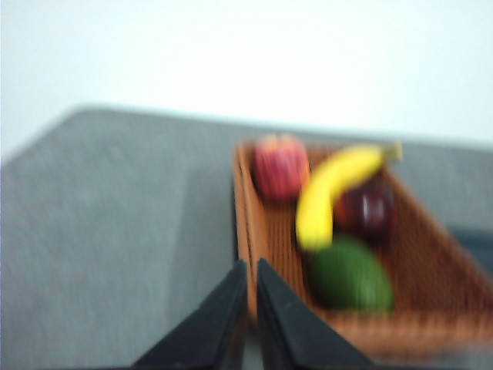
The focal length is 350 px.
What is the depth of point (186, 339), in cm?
7.5
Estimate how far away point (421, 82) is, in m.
0.70
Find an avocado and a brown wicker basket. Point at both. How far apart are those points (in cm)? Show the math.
Avocado: pixel (350, 275), depth ~ 29.1 cm
Brown wicker basket: pixel (254, 231), depth ~ 31.2 cm
Offset across the image ~ 8.7 cm
Depth offset = 31.2 - 29.1 = 2.1 cm
Distance = sqrt(offset across the image**2 + depth offset**2) = sqrt(8.7**2 + 2.1**2) = 8.9 cm
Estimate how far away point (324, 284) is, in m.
0.30
